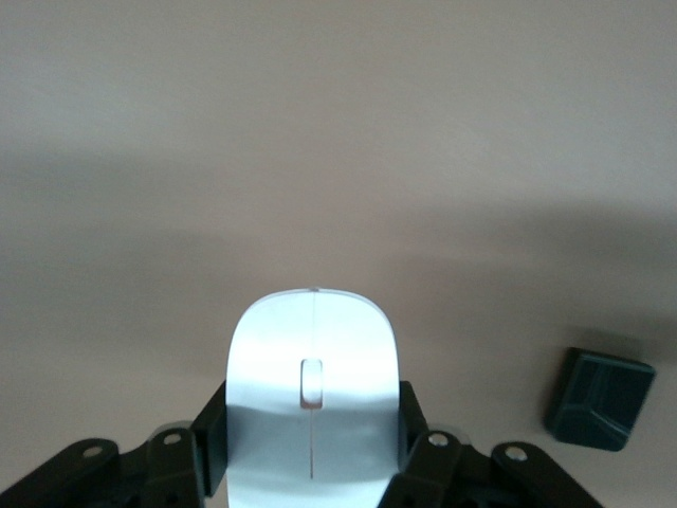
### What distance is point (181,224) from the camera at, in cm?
31.3

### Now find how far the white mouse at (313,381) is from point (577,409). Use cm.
30.9

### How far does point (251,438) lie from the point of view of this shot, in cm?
13.1

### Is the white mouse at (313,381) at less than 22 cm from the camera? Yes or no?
yes

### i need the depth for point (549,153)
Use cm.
31.2

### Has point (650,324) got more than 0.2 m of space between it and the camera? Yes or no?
yes

